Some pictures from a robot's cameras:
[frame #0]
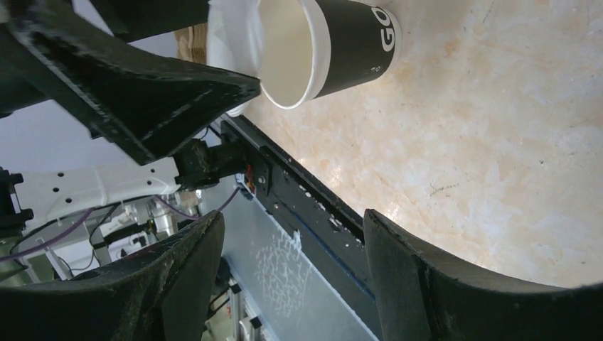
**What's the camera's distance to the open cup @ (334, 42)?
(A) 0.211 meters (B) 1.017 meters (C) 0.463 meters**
(A) 0.211 meters

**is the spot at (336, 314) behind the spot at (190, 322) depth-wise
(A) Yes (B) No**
(A) Yes

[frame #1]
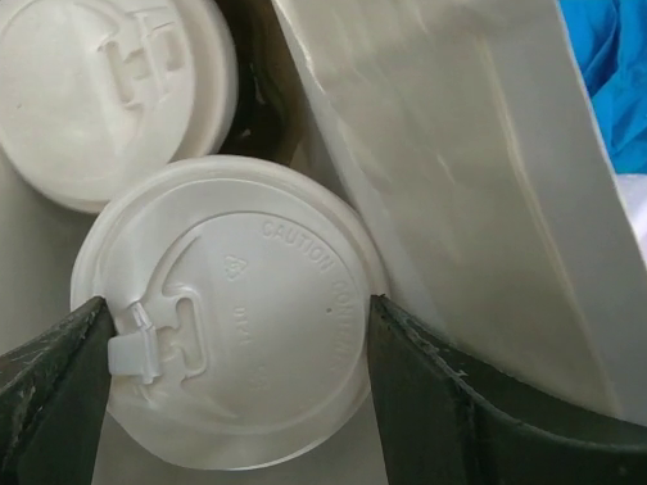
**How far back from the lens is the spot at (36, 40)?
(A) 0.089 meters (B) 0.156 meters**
(B) 0.156 meters

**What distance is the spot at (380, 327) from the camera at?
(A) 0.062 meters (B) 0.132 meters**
(B) 0.132 meters

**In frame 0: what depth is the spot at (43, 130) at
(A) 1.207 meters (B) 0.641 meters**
(B) 0.641 meters

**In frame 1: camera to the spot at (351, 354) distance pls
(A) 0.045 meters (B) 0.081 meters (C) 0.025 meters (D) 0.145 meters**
(D) 0.145 meters

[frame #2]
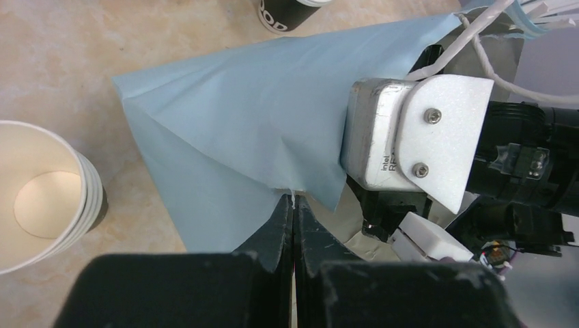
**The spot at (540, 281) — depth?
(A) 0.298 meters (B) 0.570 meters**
(B) 0.570 meters

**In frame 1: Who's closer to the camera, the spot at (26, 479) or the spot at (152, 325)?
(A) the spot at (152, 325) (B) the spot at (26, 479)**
(B) the spot at (26, 479)

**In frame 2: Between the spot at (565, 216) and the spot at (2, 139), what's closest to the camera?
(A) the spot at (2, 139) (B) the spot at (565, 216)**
(A) the spot at (2, 139)

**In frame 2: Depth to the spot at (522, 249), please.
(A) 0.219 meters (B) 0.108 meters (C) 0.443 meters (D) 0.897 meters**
(C) 0.443 meters

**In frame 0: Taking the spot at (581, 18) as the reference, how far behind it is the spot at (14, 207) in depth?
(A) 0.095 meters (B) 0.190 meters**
(B) 0.190 meters

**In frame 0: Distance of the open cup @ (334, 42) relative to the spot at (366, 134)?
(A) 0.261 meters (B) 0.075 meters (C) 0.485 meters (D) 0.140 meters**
(D) 0.140 meters

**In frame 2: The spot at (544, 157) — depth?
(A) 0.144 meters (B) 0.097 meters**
(A) 0.144 meters

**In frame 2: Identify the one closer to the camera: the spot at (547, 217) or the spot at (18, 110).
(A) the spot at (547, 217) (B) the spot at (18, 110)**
(B) the spot at (18, 110)

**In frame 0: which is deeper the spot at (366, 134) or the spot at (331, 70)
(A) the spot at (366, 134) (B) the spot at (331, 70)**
(A) the spot at (366, 134)

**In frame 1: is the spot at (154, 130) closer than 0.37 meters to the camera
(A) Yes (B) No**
(A) Yes

